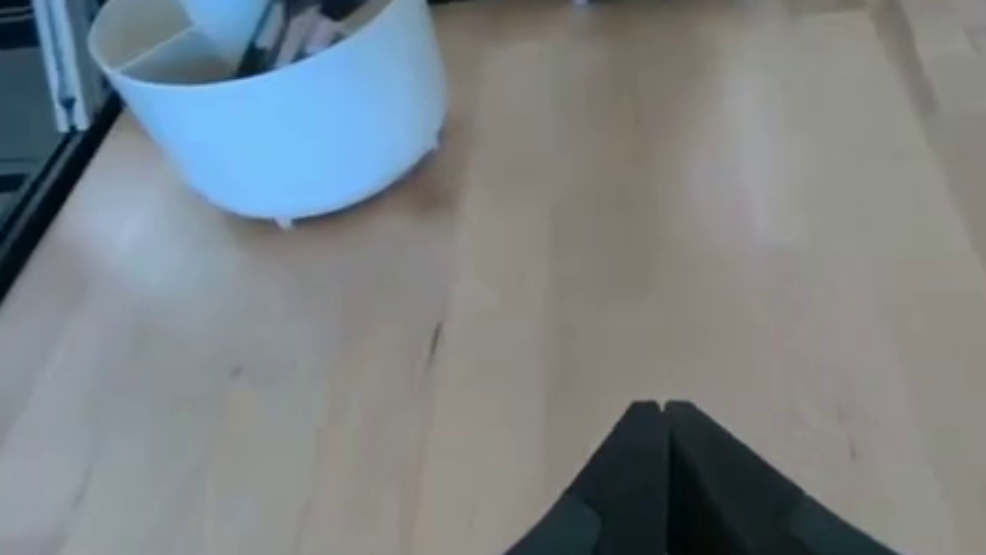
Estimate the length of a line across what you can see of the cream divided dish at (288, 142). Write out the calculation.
True size ≈ 13.8 cm
Edge pixels: (130, 106), (441, 67)
Apparent size = √((441 − 130)² + (106 − 67)²) = 313 px
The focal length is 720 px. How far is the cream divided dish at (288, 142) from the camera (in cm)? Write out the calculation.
Distance from the camera = focal length × true size / apparent size = 720 × 13.8 / 313 = 31.7 cm
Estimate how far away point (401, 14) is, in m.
0.317
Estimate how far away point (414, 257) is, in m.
0.347
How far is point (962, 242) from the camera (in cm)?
32.0
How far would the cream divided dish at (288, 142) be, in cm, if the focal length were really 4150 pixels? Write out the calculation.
Distance from the camera = focal length × true size / apparent size = 4150 × 13.8 / 313 = 183.0 cm
